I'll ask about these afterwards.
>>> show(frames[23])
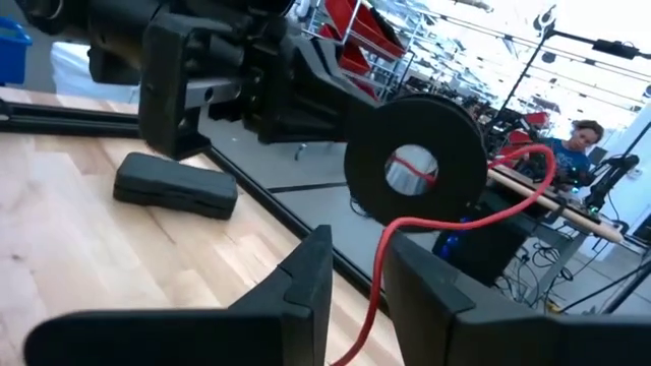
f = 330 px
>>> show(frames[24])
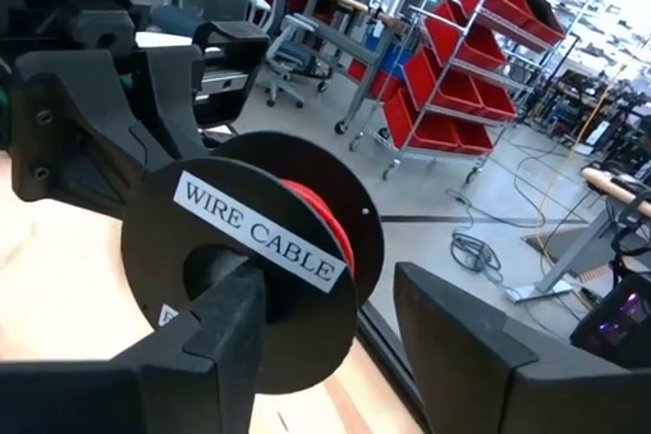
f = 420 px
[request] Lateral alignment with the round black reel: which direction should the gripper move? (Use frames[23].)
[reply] right
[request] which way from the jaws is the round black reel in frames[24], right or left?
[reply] left
